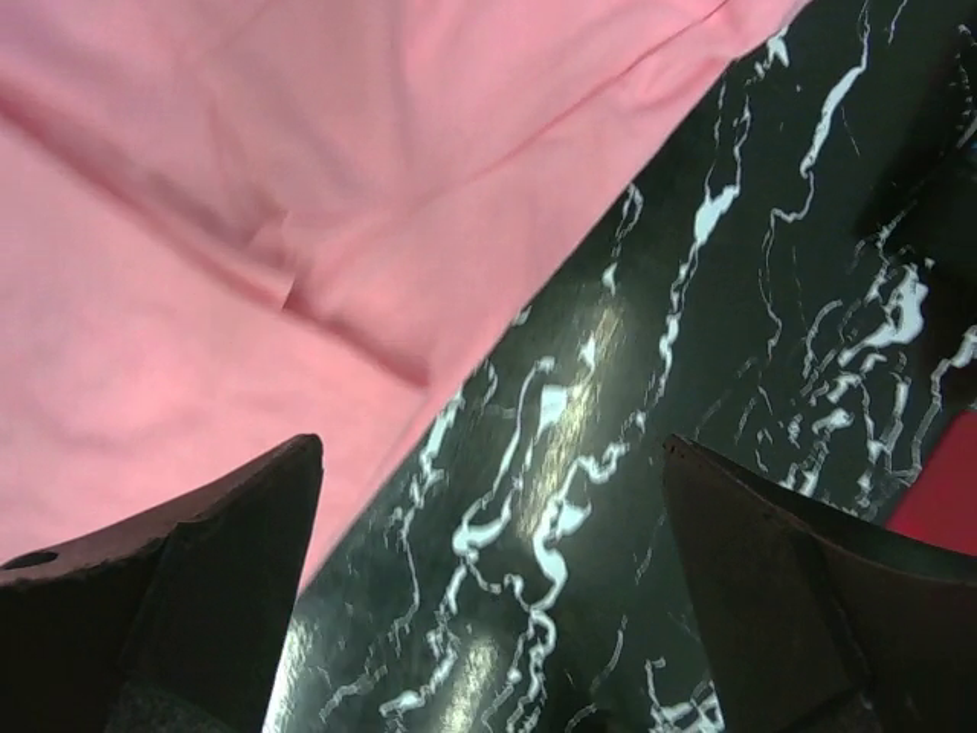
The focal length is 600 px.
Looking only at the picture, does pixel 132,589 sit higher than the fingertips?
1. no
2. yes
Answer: 1.
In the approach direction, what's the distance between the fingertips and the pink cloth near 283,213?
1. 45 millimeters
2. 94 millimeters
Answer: 2.
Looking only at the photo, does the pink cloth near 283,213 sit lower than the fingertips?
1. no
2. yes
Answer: 1.
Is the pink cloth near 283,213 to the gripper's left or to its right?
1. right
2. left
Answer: 2.
